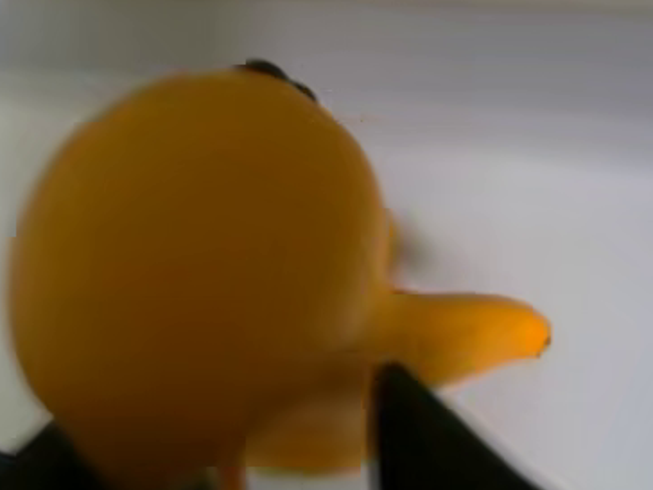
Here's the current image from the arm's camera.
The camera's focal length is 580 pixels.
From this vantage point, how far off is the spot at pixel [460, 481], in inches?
3.0 inches
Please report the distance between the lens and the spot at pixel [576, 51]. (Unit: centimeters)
21.0 centimeters
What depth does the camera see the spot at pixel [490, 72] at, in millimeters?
211 millimeters
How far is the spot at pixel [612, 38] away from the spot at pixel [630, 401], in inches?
4.7 inches
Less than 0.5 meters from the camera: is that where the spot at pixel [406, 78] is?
Yes
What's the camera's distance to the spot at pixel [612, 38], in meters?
0.210 meters
